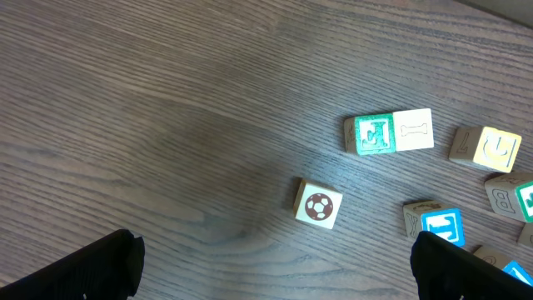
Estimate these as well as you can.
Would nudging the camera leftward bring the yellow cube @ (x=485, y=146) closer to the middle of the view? No
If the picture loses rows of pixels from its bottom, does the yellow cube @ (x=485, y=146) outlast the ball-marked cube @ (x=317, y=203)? Yes
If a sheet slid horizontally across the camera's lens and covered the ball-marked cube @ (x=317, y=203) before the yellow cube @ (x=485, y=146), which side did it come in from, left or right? Left
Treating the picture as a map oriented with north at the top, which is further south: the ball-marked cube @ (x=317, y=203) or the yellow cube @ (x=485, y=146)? The ball-marked cube
